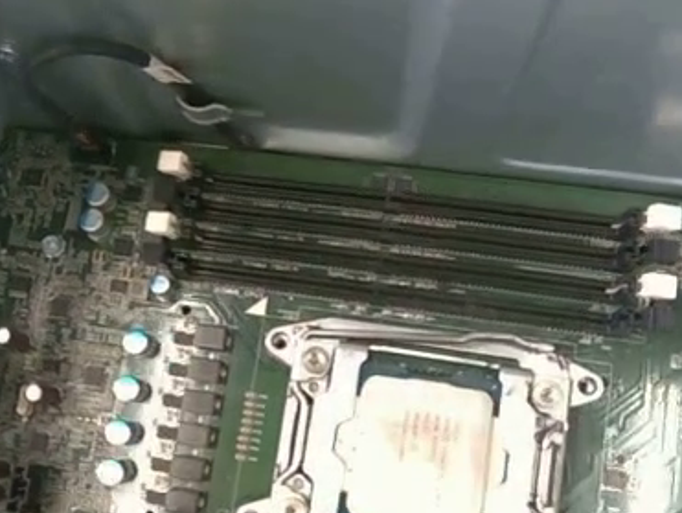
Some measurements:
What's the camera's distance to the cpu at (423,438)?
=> Approximately 21.7 centimetres.
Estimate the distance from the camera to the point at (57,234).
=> About 24.5 centimetres from the camera.
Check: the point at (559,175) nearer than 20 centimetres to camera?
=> nope
